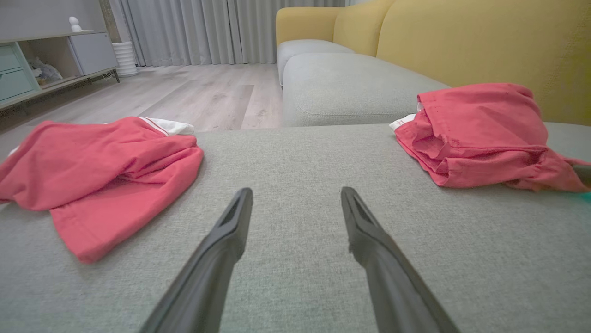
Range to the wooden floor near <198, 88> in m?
2.10

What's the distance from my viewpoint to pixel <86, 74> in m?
1.89

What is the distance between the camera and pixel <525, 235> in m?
0.17

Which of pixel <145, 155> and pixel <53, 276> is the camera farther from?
pixel <145, 155>

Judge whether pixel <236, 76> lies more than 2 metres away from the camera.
yes

